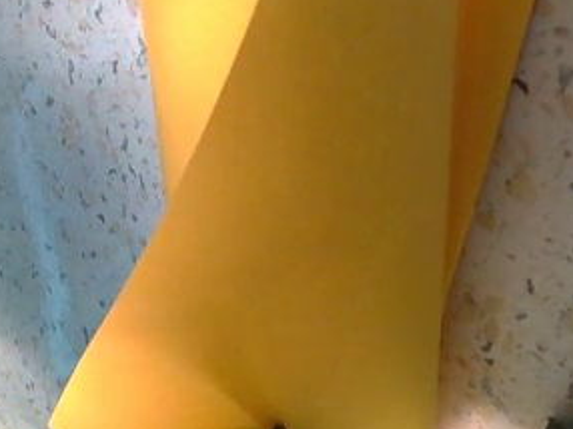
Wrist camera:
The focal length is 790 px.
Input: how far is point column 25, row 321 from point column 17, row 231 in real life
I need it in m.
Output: 0.027m
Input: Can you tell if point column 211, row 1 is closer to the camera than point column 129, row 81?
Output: Yes
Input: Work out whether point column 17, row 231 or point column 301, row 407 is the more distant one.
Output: Point column 17, row 231
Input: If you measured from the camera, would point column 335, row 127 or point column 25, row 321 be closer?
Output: Point column 335, row 127
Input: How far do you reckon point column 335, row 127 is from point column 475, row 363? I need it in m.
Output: 0.035m
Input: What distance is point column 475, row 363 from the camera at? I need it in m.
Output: 0.097m
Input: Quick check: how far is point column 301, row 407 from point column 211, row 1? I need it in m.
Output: 0.056m
